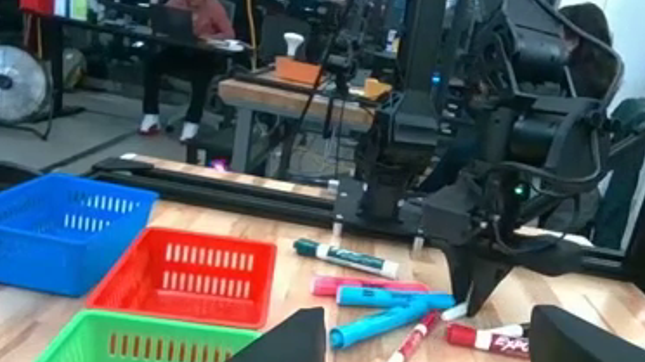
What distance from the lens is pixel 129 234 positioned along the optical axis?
1.760 feet

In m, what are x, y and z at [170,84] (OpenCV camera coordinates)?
(-1.005, -0.640, 3.991)

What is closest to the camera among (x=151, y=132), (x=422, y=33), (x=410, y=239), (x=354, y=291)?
(x=354, y=291)

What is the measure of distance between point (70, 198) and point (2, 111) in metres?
3.569

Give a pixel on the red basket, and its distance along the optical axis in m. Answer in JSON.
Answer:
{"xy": [196, 277], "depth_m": 0.511}

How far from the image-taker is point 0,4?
4.210 m

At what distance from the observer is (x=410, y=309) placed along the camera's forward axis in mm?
517

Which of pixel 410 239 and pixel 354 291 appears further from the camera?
pixel 410 239

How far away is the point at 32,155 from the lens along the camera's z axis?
3.538 metres

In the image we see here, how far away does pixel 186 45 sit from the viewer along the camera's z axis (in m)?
3.566

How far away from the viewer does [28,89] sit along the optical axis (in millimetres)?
3687

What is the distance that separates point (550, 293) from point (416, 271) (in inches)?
6.49

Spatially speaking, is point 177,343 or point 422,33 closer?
point 177,343

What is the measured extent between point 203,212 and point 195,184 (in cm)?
6.9

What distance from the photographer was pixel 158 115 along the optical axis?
4.011m

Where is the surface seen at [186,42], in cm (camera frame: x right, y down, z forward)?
(-79.8, -81.7, 355.8)

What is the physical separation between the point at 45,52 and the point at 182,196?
3.457 m

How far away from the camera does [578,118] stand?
0.436 m
